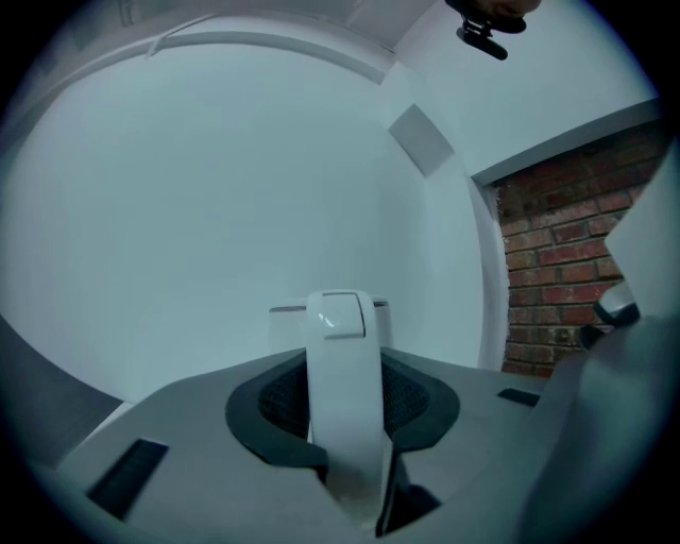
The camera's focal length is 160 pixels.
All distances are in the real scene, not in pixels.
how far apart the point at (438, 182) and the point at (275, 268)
53.2 centimeters
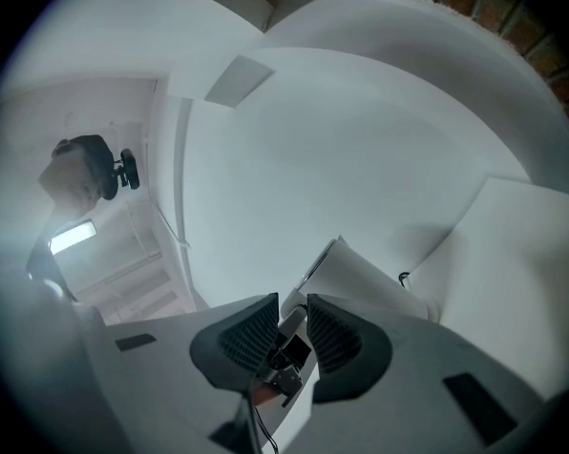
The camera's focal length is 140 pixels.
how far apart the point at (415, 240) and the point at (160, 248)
309.0 centimeters
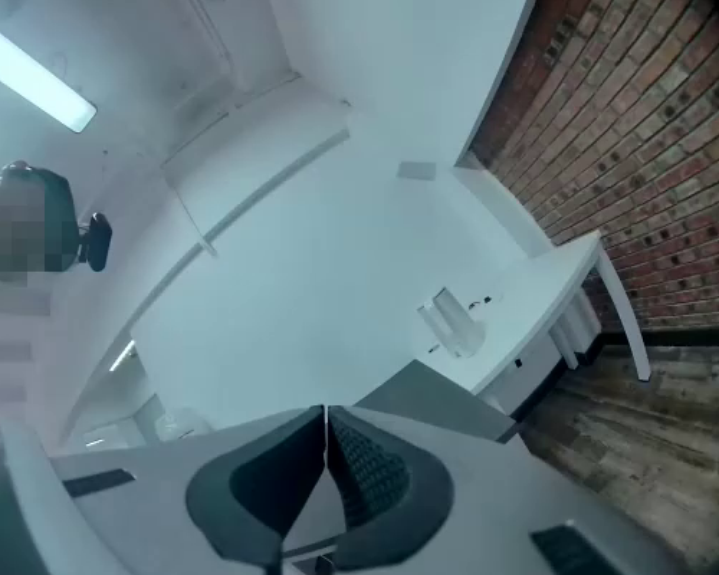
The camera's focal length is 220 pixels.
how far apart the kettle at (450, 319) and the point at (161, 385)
163.9 centimeters
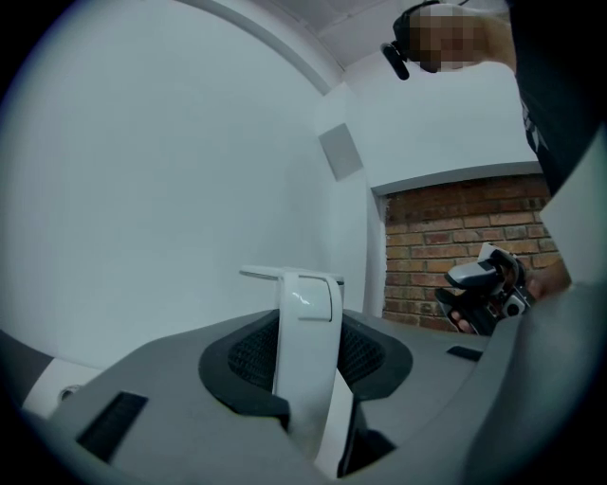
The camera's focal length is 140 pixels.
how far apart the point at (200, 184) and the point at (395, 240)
68.1 centimeters
